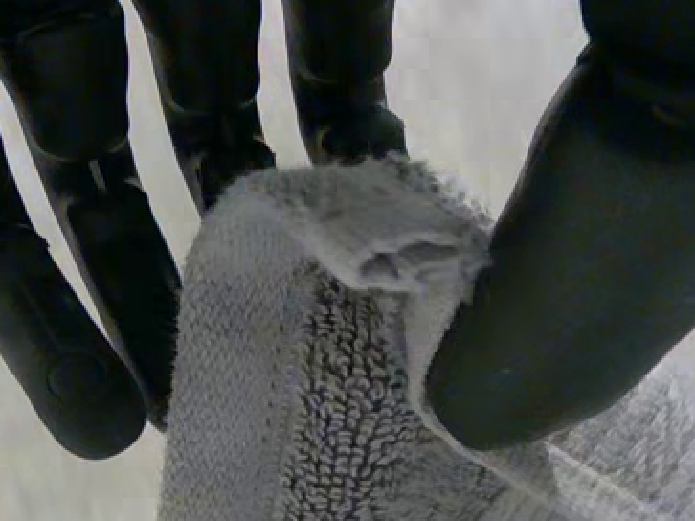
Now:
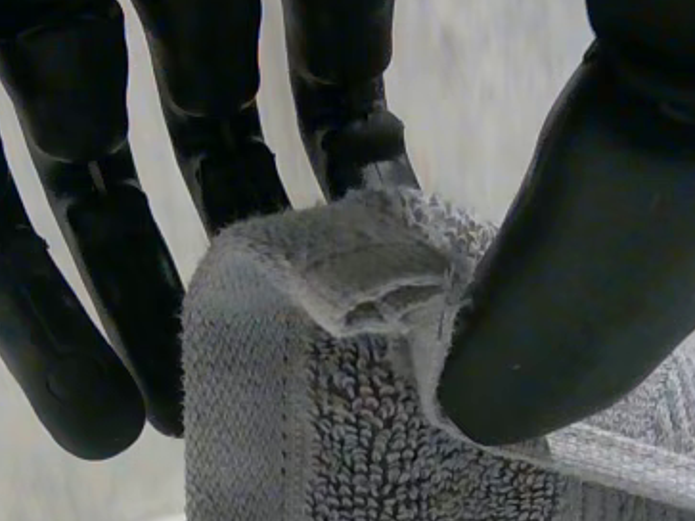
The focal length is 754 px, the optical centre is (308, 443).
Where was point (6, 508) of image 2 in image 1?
out of view
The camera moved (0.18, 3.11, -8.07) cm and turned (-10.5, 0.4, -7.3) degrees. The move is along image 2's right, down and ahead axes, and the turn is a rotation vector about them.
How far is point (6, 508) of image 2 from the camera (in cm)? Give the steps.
Same point in image 1: out of view, so can't triangulate
Estimated depth ≈ 63.9 cm
